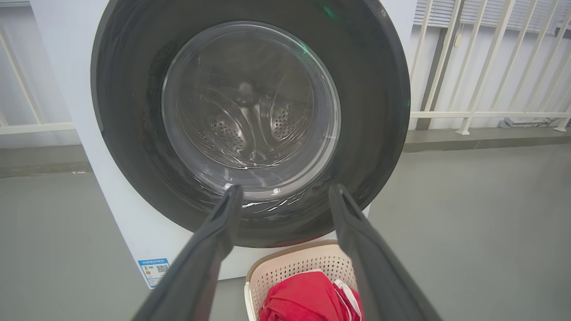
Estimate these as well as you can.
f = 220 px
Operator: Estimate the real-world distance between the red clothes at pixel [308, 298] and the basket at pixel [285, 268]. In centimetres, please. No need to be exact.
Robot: 9
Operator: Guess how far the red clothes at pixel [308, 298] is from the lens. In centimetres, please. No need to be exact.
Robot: 48
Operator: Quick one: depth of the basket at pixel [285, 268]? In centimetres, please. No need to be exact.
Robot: 55
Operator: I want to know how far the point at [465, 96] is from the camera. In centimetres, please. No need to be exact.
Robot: 134
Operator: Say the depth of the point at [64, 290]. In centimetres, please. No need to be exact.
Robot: 53
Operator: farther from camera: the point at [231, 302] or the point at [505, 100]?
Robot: point at [505, 100]
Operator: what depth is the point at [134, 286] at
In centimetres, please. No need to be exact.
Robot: 57
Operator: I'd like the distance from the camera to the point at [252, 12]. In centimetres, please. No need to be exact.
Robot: 31
